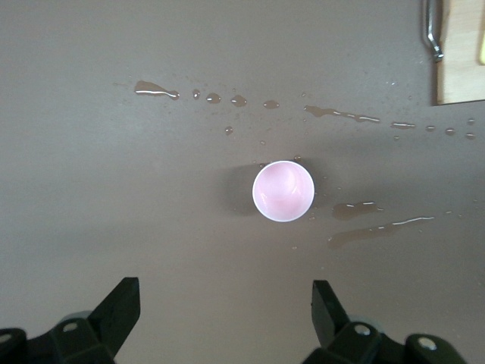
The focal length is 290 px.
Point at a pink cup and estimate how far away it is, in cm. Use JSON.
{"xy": [283, 187], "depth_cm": 42.9}
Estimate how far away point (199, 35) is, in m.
0.406
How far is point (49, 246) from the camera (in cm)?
46.8
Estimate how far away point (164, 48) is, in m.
0.410
